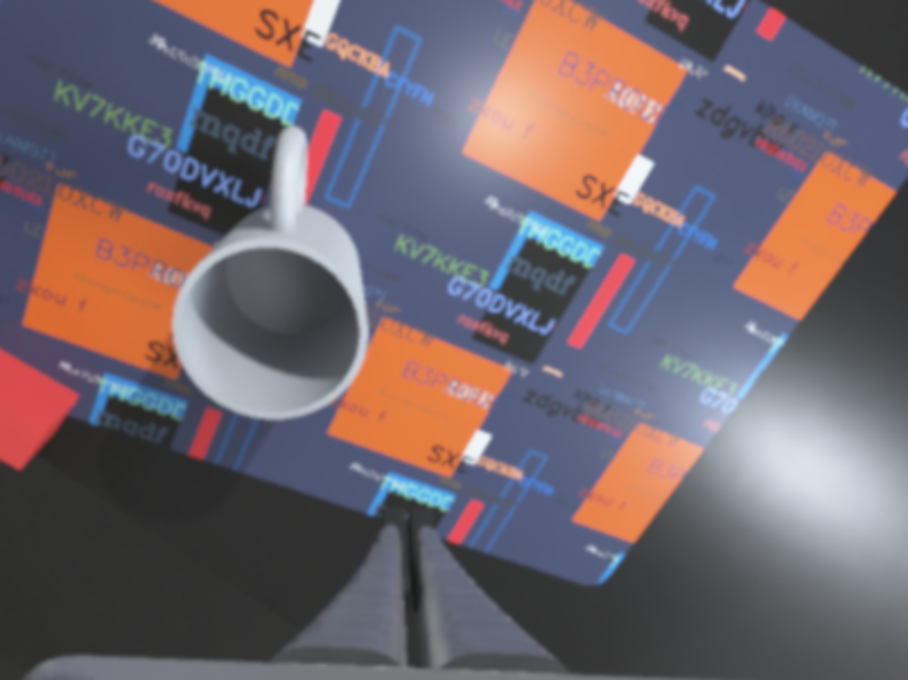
With respect to the gripper, is the mug seen at (276,303) located on the left or on the right?
A. left B. right
A. left
Need to align with the point at (197,199): what's my horizontal and vertical correction?
A. left: 0.099 meters, then down: 0.067 meters B. right: 0.099 meters, then down: 0.067 meters C. right: 0.099 meters, then up: 0.067 meters D. left: 0.099 meters, then up: 0.067 meters
D. left: 0.099 meters, then up: 0.067 meters
Work out how far left or right the point at (658,443) is from the claw.
A. left: 0.163 meters B. right: 0.163 meters
B. right: 0.163 meters
How far in the gripper's pointing direction does the mug seen at (276,303) lie beyond the fingertips?
A. 0.465 meters B. 0.263 meters C. 0.149 meters
C. 0.149 meters
0.1 meters forward along the gripper axis — would that still leave it short of the point at (197,199)?
A. No B. Yes
B. Yes
Tool tip moves 0.1 meters along its heading. Still short of the point at (658,443) afterwards?
A. Yes B. No
A. Yes
Tell me whether the hand should shift up or down, as the wrist camera sees it, to point at the mug seen at (276,303).
A. down B. up
B. up
